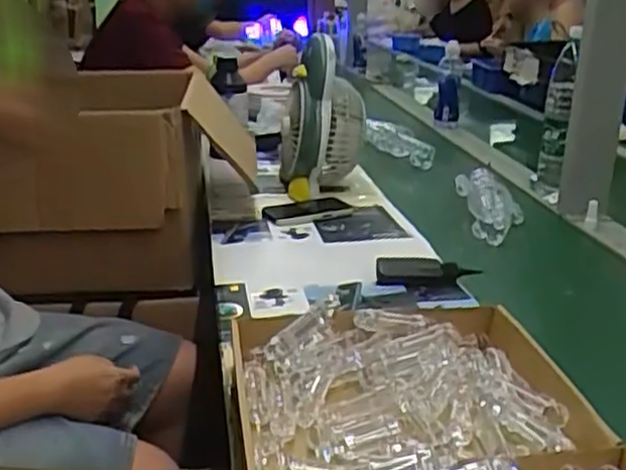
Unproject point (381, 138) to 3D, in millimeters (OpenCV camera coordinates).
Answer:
(171, -241, 1852)

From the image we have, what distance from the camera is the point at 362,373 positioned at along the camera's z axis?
74.4 cm

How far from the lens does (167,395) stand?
116.2 cm

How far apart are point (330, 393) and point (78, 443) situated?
0.35m

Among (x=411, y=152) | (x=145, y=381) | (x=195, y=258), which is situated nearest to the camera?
(x=145, y=381)

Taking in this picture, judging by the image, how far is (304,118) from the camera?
1.44 m

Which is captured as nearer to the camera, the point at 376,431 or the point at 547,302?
the point at 376,431

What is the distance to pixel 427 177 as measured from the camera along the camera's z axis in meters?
1.76

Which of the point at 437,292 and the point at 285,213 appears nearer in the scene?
the point at 437,292

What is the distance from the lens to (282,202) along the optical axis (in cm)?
135.2

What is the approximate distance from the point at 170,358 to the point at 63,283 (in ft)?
0.79

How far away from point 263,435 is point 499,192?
833 mm

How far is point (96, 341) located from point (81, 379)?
203mm

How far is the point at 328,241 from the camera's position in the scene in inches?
47.68

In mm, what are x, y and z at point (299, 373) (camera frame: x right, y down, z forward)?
(-13, 141, 755)

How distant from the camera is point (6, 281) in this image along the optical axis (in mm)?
1227

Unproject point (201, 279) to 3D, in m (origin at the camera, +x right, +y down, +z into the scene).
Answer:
(-0.191, 0.077, 1.269)

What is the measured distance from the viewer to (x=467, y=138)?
213.6 centimetres

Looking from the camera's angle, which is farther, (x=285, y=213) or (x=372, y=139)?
(x=372, y=139)

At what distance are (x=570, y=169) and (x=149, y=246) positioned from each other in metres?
0.79

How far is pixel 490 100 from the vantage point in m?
2.47

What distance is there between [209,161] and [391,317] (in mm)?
1016

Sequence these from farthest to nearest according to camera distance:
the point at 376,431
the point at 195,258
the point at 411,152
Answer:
the point at 411,152 → the point at 195,258 → the point at 376,431
